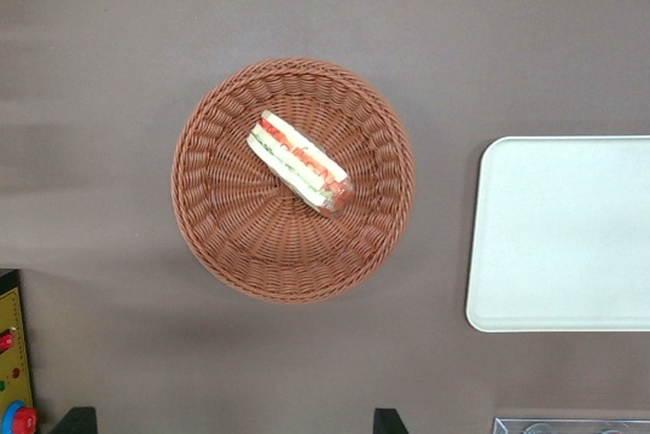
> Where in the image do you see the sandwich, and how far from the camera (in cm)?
column 299, row 163, 51.2 centimetres
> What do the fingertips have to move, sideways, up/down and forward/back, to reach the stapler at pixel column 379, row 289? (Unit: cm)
not in the image
